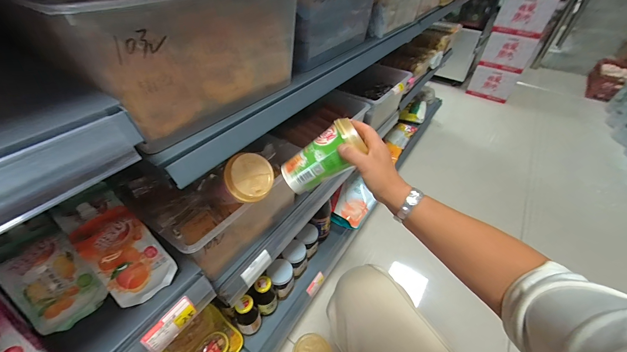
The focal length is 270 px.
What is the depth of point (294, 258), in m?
0.77
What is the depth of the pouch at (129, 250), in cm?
39.0
